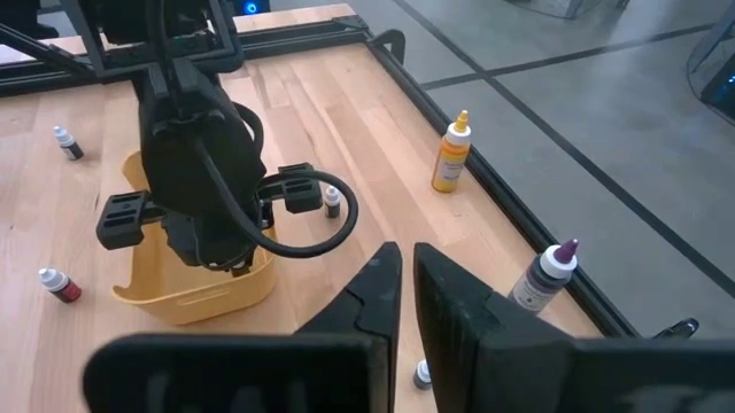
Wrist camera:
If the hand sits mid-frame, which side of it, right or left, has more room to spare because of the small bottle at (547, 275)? Left
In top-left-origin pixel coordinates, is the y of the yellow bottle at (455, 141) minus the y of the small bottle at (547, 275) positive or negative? Negative
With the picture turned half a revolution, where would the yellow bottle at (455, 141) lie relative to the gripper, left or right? Left
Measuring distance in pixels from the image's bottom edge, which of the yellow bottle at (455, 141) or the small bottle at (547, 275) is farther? The yellow bottle
